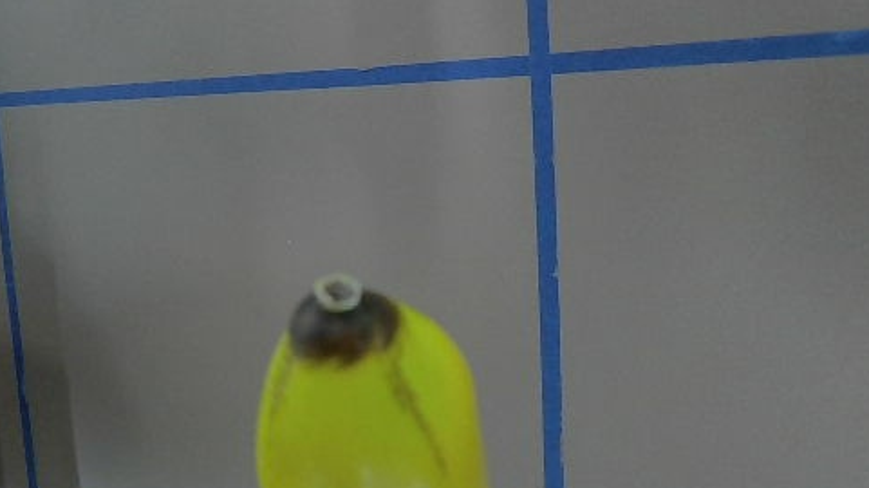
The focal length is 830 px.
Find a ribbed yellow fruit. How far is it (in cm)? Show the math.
Location: (373, 467)
Edge pixels: (258, 458), (480, 430)
Size in pixels = sqrt((480 - 258)^2 + (458 - 430)^2) = 224 px
Physical size: about 3.7 cm
Depth = focal length * physical size / size in pixels = 830 * 3.7 / 224 = 13.7 cm
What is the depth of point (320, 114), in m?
0.47
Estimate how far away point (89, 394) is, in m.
0.60
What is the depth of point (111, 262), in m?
0.57
